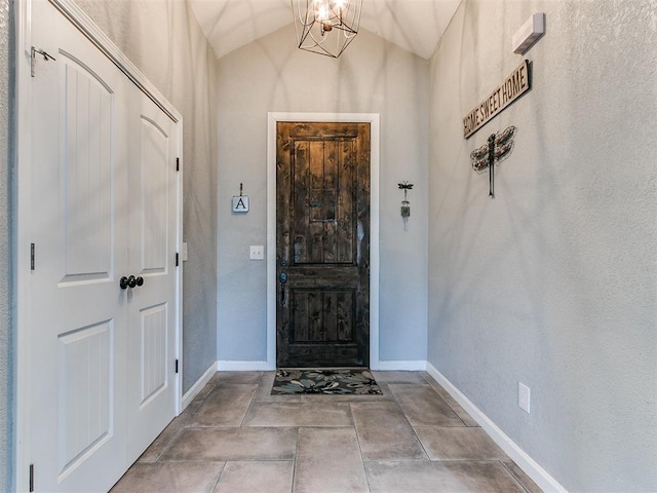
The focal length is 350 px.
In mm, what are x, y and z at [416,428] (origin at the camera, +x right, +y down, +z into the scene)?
(544, 1129, 2199)

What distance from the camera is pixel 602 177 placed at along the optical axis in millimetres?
1300

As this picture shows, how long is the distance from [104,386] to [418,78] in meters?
3.39

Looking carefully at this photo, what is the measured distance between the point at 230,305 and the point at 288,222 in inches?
37.2

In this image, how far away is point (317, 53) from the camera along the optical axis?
10.7ft

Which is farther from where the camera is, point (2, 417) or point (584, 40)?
point (584, 40)

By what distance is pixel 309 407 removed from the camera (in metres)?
2.50

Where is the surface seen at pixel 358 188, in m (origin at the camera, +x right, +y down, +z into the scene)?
(0.28, -0.54, 3.32)

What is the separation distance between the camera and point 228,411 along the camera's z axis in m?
2.43

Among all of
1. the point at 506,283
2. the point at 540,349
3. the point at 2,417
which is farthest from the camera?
the point at 506,283

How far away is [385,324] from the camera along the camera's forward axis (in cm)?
334

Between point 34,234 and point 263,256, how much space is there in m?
2.19

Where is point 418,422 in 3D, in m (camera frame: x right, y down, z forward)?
(0.58, 1.13, 2.29)

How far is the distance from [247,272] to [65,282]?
202 cm

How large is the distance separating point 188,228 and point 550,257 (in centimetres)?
226

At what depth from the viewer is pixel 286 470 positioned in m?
1.75

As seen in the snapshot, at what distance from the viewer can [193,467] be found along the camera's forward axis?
178cm

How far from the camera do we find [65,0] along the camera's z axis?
1.28 meters

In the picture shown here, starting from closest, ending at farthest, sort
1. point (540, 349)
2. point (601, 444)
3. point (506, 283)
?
point (601, 444), point (540, 349), point (506, 283)

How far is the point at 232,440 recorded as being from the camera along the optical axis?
2051 mm

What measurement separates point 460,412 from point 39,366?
93.3 inches

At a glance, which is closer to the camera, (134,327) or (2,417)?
(2,417)

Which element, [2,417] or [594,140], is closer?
[2,417]
